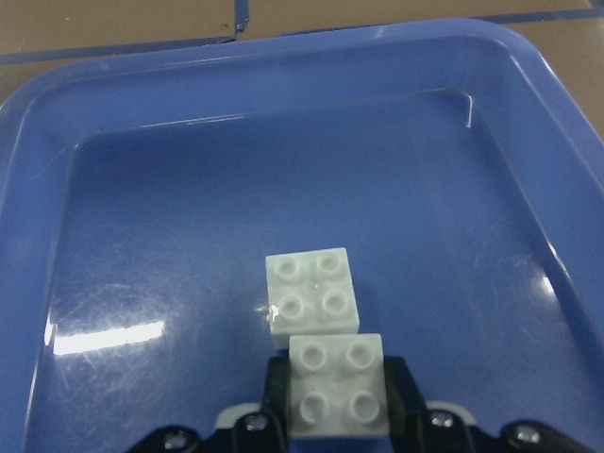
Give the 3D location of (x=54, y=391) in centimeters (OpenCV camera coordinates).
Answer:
(-9.6, 6.4, 16.5)

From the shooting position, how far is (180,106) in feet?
0.772

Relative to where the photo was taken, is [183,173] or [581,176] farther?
[183,173]

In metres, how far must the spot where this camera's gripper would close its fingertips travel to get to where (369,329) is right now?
0.027

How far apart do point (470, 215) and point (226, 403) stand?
13.3 cm

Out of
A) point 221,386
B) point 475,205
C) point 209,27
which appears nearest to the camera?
point 221,386

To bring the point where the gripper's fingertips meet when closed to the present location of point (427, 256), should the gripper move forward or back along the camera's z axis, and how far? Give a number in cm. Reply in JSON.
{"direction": "forward", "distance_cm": 3.2}

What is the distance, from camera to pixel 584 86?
25.1 centimetres

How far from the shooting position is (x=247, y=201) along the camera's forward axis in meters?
0.211

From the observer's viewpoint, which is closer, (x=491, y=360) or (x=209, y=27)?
(x=491, y=360)

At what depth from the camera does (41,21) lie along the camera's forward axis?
30.2cm

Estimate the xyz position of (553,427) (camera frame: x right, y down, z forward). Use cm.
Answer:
(8.7, 7.2, 15.3)

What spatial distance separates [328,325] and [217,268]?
0.202ft

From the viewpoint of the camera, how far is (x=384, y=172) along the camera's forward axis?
0.715 feet

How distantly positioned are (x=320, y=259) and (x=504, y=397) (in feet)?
0.276

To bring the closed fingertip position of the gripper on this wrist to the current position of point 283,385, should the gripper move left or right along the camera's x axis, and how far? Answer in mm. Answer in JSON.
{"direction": "left", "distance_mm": 18}

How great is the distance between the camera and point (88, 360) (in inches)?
6.73

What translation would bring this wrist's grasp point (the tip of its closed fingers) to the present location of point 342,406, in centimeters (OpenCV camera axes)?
(0.0, -0.1, -1.8)

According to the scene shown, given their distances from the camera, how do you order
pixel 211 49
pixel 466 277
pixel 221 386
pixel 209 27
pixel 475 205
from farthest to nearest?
pixel 209 27 > pixel 211 49 > pixel 475 205 > pixel 466 277 > pixel 221 386

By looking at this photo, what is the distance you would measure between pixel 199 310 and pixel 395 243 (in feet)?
0.295

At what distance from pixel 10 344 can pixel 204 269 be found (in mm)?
78

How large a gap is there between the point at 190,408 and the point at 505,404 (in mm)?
115

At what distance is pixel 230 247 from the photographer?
0.197 m

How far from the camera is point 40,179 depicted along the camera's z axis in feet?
0.684

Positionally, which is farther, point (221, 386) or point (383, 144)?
point (383, 144)

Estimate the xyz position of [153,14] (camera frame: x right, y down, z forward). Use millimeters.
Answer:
(-107, -145, 302)

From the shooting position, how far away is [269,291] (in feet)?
0.538
